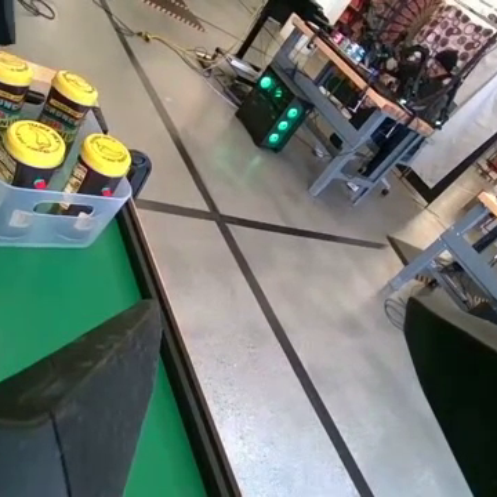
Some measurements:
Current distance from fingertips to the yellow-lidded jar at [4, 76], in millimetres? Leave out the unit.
449

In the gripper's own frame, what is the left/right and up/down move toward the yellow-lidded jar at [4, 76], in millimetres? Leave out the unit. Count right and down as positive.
(-240, -58)

